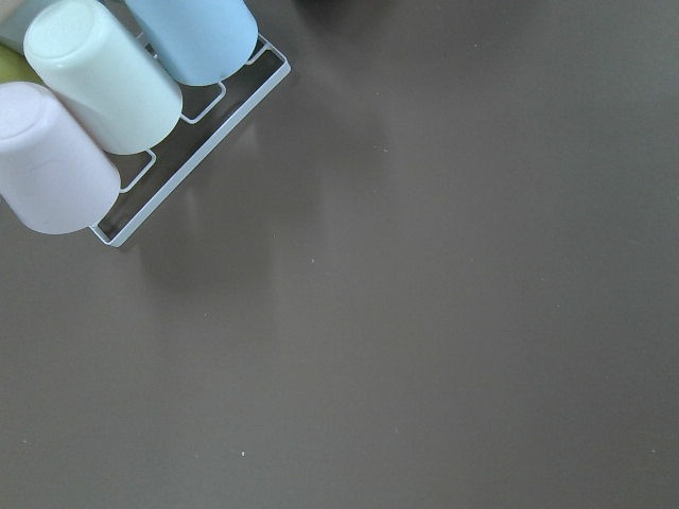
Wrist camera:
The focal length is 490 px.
How far does point (186, 58) lie from the point of view of this shot? Answer in inches.
13
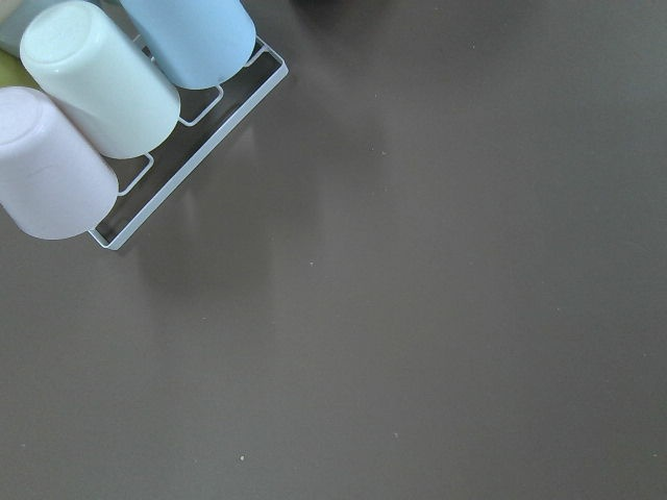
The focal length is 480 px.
How far does point (82, 260) lie from the point of view of this shot? Answer in inches.
17
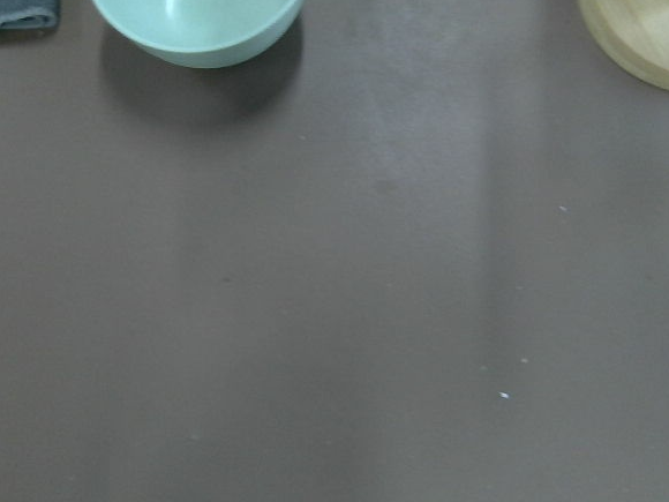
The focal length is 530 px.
How far does point (312, 103) lie from the point of view of this shot? Answer in inches.
14
